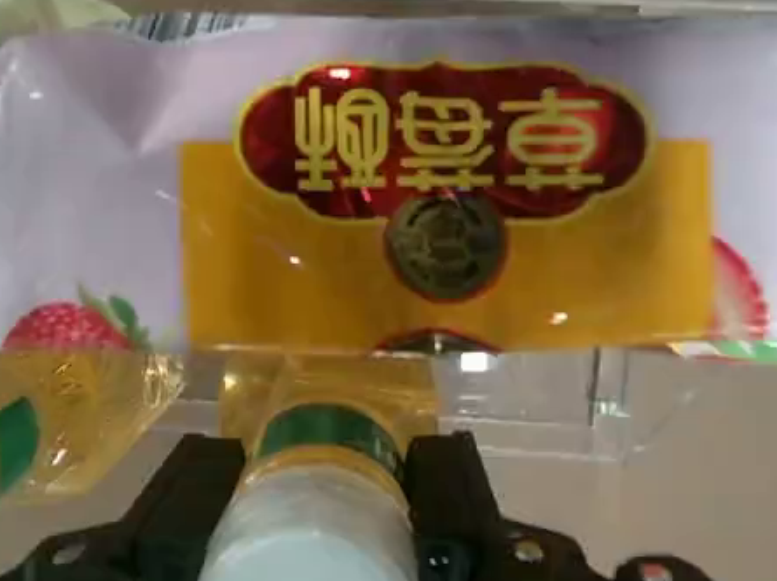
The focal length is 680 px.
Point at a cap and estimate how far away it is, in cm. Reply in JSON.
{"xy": [308, 573], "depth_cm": 9.8}
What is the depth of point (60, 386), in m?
0.193
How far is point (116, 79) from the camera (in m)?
0.109
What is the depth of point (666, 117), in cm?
10.3
